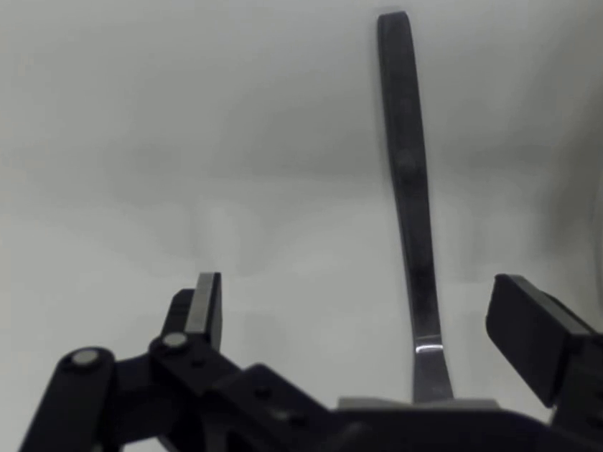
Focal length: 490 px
Operator: What margin of depth does the surface at (477, 212) have over the surface at (533, 427) in centimeters?
Robot: 8.8
Operator: How far would I have to move to get from the surface at (504, 135) to the surface at (416, 275) in a straight line in centimeters?
Robot: 5.6
Operator: How far away does the surface at (416, 275) sit from the point where this was shot in centimeters?
Robot: 17.4
Operator: Tell me which of the surface at (513, 316) and the surface at (504, 135) is more distant from the lens.
Robot: surface at (504, 135)
Operator: Give me the depth of the surface at (3, 329). In centimeters, please.
Robot: 16.5
Operator: What's the depth of the surface at (108, 268) in this frame in centimeters?
Robot: 16.6
